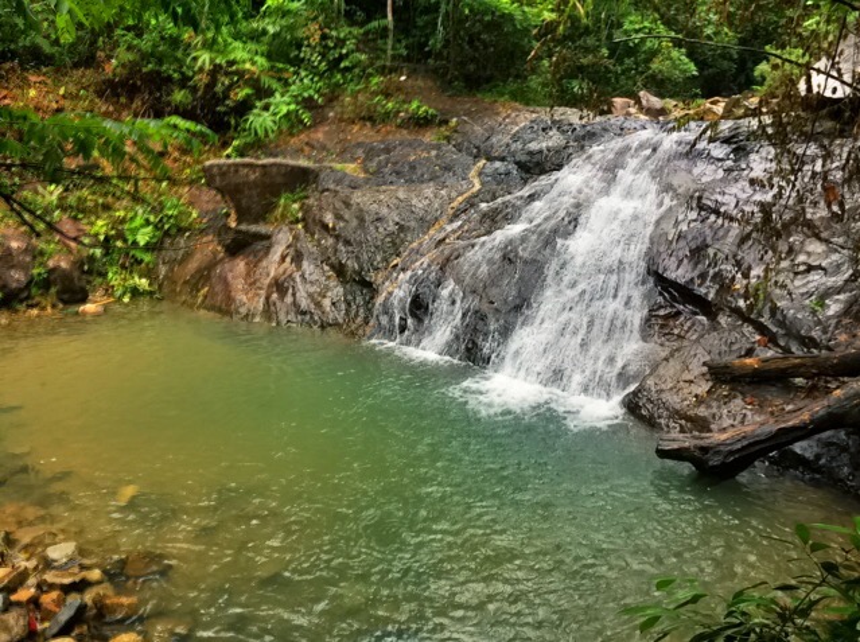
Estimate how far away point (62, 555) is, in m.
3.820
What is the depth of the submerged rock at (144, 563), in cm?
382.9
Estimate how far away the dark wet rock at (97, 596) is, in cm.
353.1
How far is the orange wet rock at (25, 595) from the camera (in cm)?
334.2
